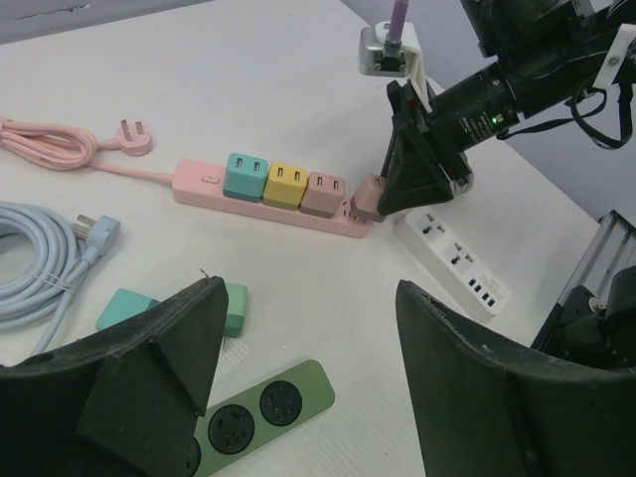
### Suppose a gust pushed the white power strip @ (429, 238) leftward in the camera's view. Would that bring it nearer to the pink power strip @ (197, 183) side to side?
yes

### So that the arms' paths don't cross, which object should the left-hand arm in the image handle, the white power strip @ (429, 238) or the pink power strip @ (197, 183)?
the pink power strip

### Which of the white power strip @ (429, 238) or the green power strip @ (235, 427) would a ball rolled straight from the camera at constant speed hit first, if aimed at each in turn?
the green power strip

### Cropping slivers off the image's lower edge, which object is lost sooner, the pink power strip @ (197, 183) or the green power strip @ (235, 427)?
the green power strip

